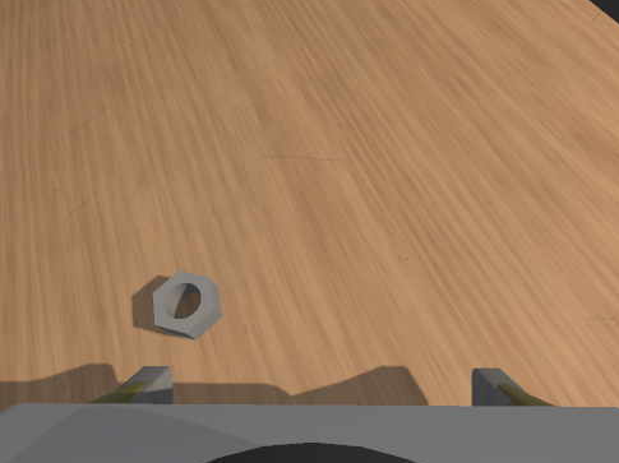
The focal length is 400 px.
**Along the gripper's forward direction, how far do the fingertips have left to point column 299, row 277?
A) 4.9 cm
B) 3.3 cm
C) 2.1 cm
D) 7.4 cm**
A

**Along the gripper's forward direction, how far do the fingertips have left to the nut seen at column 176, row 293?
A) 31.0 cm
B) 8.0 cm
C) 4.1 cm
D) 15.8 cm**
C

**Along the gripper's forward direction, how far do the fingertips have left to point column 488, row 338?
A) 3.1 cm
B) 29.7 cm
C) 13.9 cm
D) 6.6 cm**
A

